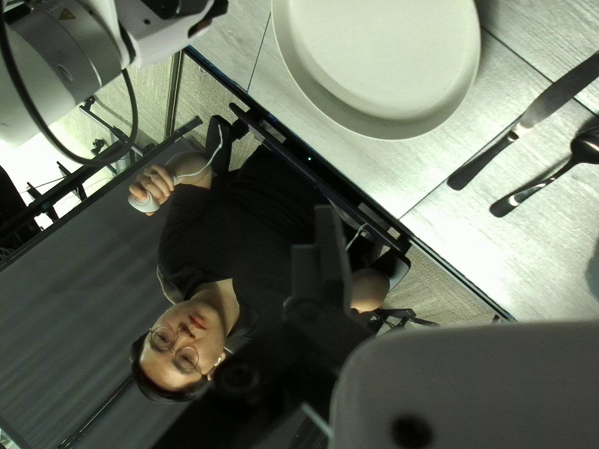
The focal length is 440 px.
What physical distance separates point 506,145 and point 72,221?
3.406 ft

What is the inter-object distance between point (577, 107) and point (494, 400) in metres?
0.44

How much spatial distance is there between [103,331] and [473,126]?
0.98 meters

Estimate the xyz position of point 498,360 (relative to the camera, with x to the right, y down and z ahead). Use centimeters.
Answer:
(3.4, 2.3, 7.8)

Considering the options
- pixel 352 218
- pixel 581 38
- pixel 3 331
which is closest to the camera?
pixel 581 38

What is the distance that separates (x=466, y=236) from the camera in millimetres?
620

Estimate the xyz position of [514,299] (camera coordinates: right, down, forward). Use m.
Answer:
(0.304, 0.107, 0.649)

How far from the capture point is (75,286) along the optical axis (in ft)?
3.62

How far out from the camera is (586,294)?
1.863 ft

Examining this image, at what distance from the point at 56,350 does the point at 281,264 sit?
2.035ft

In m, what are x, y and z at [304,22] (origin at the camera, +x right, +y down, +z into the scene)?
(0.006, -0.241, 0.534)

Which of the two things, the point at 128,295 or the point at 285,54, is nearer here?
the point at 285,54

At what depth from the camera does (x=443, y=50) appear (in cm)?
46.0

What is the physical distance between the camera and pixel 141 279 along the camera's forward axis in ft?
3.82

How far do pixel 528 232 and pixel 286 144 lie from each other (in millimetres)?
371

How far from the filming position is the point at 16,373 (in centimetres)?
102.3

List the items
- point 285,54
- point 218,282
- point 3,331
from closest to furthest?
point 285,54 → point 218,282 → point 3,331

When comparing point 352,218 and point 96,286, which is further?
point 96,286

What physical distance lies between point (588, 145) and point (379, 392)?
0.45 meters

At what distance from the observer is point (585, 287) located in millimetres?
560

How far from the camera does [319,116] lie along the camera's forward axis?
0.63m

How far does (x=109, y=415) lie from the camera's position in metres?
1.06

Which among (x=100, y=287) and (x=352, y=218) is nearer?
(x=352, y=218)
